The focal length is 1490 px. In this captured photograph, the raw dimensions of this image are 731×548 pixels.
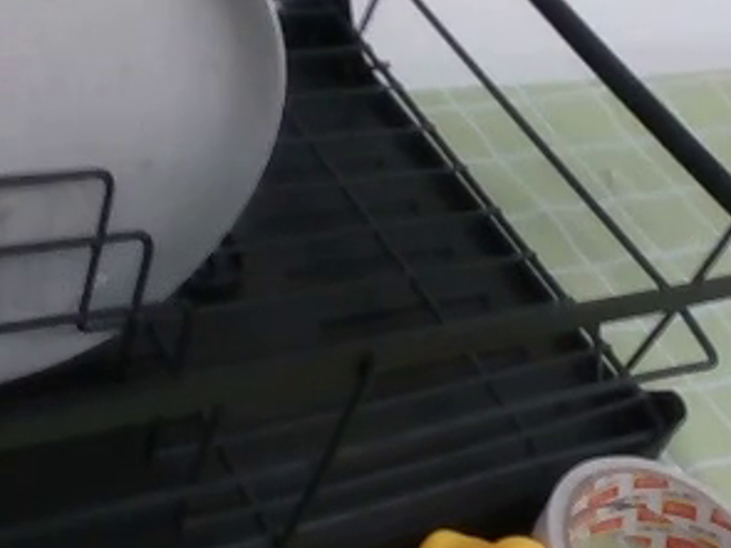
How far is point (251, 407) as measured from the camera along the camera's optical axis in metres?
0.560

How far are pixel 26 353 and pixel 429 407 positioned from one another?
0.157 metres

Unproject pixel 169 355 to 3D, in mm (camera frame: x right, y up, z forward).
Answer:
(-75, -32, 578)

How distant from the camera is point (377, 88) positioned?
739 millimetres

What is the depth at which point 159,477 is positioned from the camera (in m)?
0.522

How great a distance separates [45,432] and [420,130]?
383mm

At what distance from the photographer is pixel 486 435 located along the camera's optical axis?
1.919 feet

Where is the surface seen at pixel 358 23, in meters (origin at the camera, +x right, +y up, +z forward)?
(-0.003, 0.126, 0.766)

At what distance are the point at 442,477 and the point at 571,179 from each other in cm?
23.8

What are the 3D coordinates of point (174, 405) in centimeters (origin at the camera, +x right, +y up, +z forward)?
(-5.1, -3.5, 39.9)

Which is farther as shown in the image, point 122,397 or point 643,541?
point 643,541

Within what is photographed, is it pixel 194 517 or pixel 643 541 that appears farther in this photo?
pixel 643 541

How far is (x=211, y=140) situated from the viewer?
1.780 ft

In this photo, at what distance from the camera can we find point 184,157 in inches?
21.23

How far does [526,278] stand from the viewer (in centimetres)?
66.8

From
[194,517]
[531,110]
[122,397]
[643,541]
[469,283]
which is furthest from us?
[531,110]

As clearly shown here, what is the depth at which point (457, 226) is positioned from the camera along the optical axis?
0.686m

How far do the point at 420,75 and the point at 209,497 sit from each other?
0.362m

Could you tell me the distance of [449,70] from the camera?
827 mm

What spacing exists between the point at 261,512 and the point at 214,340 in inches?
4.25

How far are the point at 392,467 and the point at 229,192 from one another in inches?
4.69

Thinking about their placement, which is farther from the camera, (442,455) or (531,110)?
(531,110)

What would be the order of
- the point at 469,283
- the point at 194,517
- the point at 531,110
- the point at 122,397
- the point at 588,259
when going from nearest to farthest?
1. the point at 122,397
2. the point at 194,517
3. the point at 469,283
4. the point at 588,259
5. the point at 531,110
